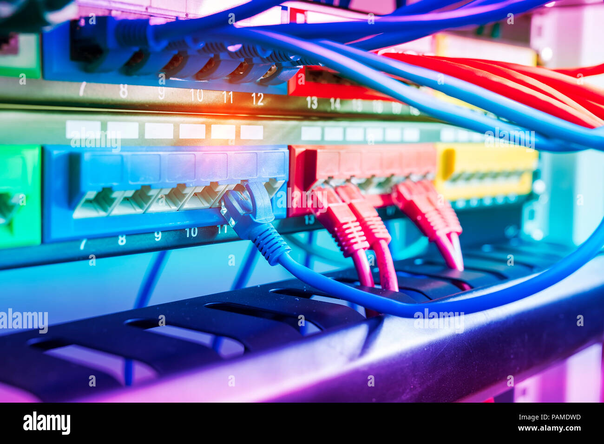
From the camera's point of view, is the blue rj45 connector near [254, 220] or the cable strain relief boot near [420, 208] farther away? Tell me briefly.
The cable strain relief boot is further away.
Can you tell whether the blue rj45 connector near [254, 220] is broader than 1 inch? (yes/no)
no
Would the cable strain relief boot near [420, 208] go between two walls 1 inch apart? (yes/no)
yes
